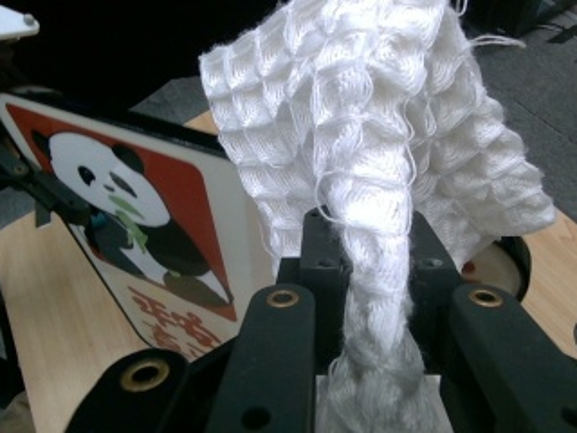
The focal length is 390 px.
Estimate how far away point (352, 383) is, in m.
0.077
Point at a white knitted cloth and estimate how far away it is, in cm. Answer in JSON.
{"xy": [357, 116], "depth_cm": 8.3}
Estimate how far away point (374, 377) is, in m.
0.076
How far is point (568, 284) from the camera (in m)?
0.409
